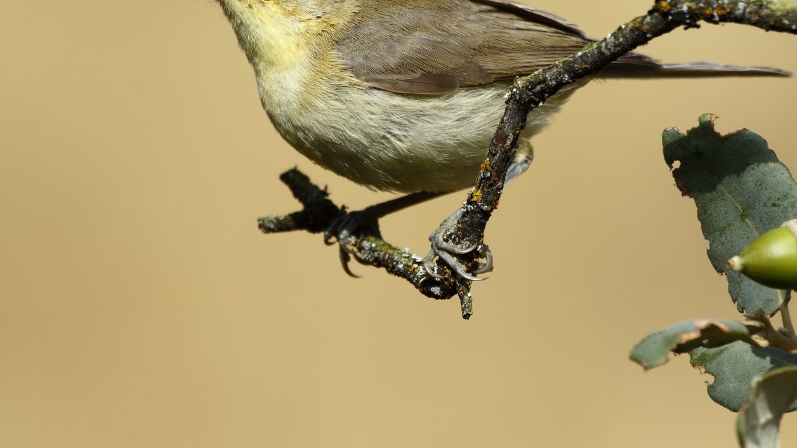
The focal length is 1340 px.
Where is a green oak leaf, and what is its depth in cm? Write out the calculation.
Position in the image: (733, 198)
Edge pixels: (704, 117), (774, 311)
Size in the image = sqrt((774 - 704)**2 + (311 - 117)**2) = 206 px
True size ~ 4.5 cm
Depth = focal length * true size / size in the image = 1340 * 4.5 / 206 = 29.3 cm
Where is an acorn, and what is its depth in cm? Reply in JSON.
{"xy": [790, 256], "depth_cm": 25.3}
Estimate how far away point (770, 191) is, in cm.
28.6
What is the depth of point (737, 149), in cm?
29.2
